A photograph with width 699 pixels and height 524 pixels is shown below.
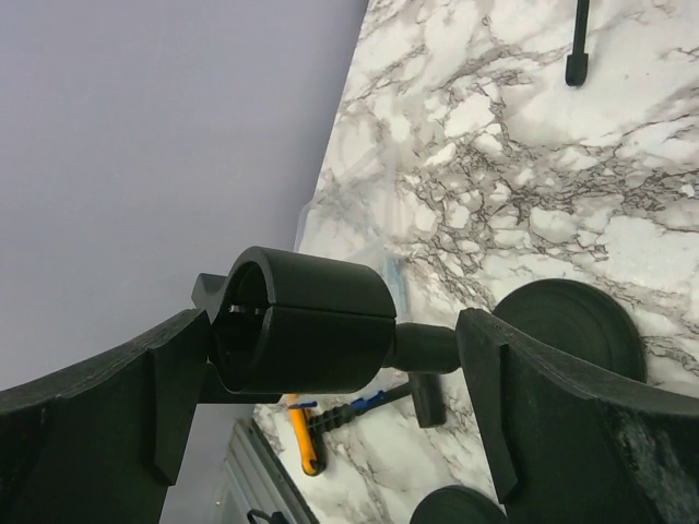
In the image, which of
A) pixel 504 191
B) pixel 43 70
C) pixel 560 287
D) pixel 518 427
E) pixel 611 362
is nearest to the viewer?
pixel 518 427

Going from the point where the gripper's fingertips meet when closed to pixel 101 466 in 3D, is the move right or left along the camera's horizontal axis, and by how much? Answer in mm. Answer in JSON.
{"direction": "left", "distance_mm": 43}

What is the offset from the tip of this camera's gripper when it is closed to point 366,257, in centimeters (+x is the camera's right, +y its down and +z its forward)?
(2.2, -2.8, 33.8)

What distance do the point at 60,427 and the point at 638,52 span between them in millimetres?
361

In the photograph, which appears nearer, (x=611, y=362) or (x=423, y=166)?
(x=611, y=362)

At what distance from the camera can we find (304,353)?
0.427ft

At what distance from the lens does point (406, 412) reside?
0.394m

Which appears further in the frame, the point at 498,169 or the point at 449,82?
the point at 449,82

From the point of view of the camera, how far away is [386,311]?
145 millimetres

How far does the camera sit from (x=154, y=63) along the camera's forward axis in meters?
0.533

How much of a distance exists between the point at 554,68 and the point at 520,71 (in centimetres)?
3.2

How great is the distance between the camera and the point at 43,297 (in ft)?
1.720

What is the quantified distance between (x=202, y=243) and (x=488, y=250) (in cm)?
41.5

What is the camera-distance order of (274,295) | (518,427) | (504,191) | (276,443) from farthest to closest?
(276,443)
(504,191)
(274,295)
(518,427)

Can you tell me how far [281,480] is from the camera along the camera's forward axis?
1.821 ft

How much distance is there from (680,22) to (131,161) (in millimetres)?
561

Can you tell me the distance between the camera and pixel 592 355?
0.258 metres

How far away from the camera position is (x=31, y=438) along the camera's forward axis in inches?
2.57

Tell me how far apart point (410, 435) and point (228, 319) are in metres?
0.288

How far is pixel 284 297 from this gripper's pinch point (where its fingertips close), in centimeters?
2.8

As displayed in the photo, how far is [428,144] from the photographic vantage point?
44.0cm

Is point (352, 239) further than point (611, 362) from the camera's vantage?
Yes

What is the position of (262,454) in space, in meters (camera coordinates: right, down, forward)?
(-0.129, 0.273, 0.611)

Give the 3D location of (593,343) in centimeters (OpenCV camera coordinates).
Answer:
(14.7, 4.8, 25.9)

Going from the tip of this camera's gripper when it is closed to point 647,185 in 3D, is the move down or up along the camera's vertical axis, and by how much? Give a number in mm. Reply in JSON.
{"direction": "up", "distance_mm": 69}

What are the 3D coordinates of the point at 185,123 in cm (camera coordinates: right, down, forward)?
(-22.2, -18.6, 56.5)

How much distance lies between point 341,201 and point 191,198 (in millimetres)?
209
